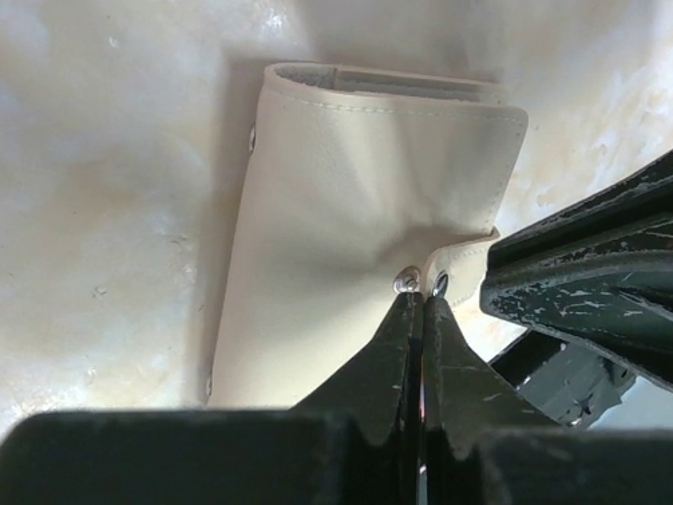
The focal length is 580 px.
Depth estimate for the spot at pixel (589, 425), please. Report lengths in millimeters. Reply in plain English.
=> Approximately 342 millimetres.
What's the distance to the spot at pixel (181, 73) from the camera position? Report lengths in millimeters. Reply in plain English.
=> 118 millimetres or so.
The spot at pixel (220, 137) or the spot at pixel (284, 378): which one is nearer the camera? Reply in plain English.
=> That would be the spot at pixel (220, 137).
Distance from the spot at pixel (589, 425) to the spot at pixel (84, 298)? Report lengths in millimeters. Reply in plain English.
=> Approximately 311 millimetres.
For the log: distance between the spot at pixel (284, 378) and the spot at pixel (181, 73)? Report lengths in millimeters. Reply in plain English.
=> 78 millimetres or so.
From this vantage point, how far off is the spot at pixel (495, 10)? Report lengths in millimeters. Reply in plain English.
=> The spot at pixel (495, 10) sits about 146 millimetres away.
